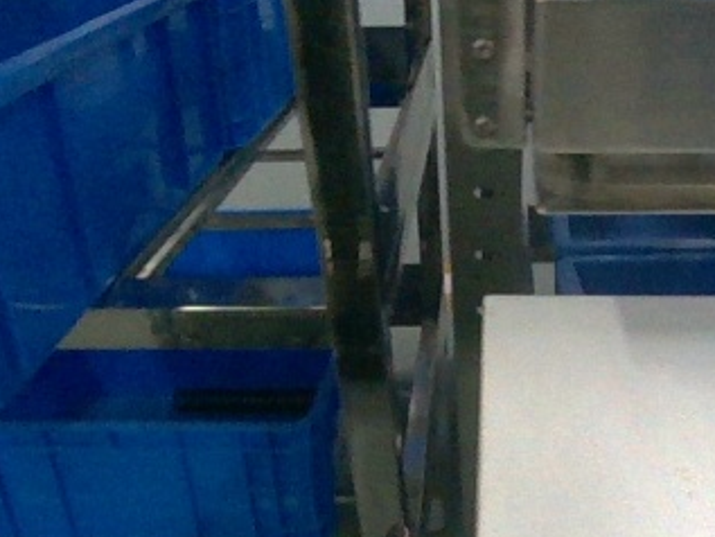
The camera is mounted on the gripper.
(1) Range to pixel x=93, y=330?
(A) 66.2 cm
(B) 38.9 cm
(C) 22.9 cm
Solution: A
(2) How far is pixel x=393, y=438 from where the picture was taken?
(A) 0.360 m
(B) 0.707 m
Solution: B
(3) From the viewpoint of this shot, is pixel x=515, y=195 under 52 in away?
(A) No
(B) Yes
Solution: B
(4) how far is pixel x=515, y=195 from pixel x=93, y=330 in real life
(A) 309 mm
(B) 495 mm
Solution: A
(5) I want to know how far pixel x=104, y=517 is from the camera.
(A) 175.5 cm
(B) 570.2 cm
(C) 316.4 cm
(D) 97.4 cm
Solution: D
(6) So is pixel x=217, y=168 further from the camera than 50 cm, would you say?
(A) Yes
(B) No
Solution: A
